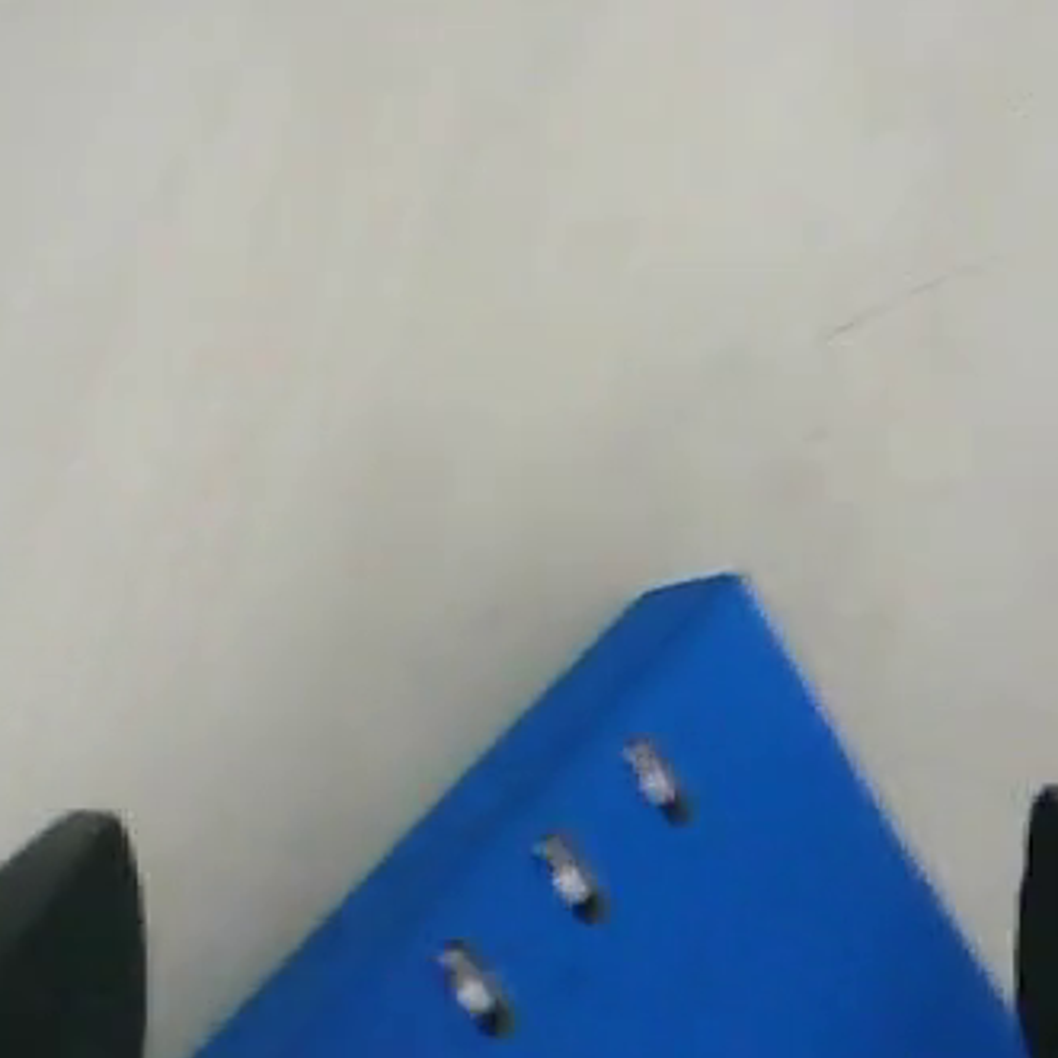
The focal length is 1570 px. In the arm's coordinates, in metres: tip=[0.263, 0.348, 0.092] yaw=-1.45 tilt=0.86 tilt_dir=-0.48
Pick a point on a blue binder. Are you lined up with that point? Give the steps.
Blue binder: at (644, 1040)
Where the gripper would land if lowered vertically: (118, 939)
Gap right in the picture ≈ 0.065 m
Gap up in the picture ≈ -0.012 m
Picture right, in the arm's axes = (cos(yaw), sin(yaw)) = (cos(-1.45), sin(-1.45)) = (0.121, -0.993)
Picture up, in the arm's axes = (-sin(yaw), cos(yaw)) = (0.993, 0.121)
Move = gap right · picture right + gap up · picture up = 0.065 · (0.121, -0.993) + (-0.012) · (0.993, 0.121) = (-0.004, -0.066) m
New position = tip + move = (0.263, 0.348) + (-0.004, -0.066) = (0.259, 0.282) m
Distance to move = √((-0.004)² + (-0.066)²) = 0.066 m
Lined up (within 0.02 m)? 0.066 ≥ 0.02, so no
